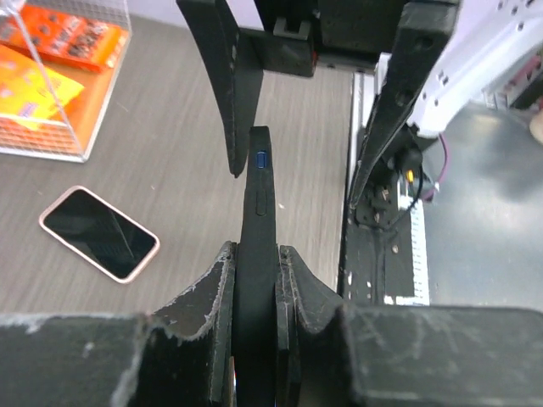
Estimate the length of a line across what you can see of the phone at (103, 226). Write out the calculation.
Actual span ≈ 7.5 cm
Edges: (82, 256), (116, 209)
Apparent span = sqrt((116 - 82)^2 + (256 - 209)^2) = 58 px
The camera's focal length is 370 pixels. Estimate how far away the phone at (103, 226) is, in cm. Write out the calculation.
Depth = focal length * actual span / apparent span = 370 * 7.5 / 58 = 47.8 cm
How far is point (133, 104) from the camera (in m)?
0.615
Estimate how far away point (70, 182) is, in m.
0.527
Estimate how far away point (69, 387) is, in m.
0.030
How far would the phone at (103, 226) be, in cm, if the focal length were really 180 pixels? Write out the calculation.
Depth = focal length * actual span / apparent span = 180 * 7.5 / 58 = 23.3 cm
